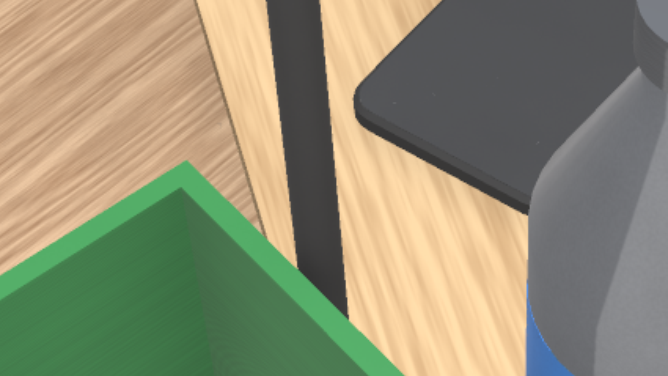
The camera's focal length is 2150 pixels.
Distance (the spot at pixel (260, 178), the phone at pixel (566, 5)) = 4.4 inches
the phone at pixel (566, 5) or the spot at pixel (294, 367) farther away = the phone at pixel (566, 5)
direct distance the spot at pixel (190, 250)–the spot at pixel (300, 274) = 1.8 inches
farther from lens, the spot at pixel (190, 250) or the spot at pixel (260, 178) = the spot at pixel (260, 178)
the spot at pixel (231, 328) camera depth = 20.6 inches
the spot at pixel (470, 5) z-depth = 26.4 inches
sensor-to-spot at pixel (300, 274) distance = 18.9 inches
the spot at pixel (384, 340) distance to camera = 23.7 inches
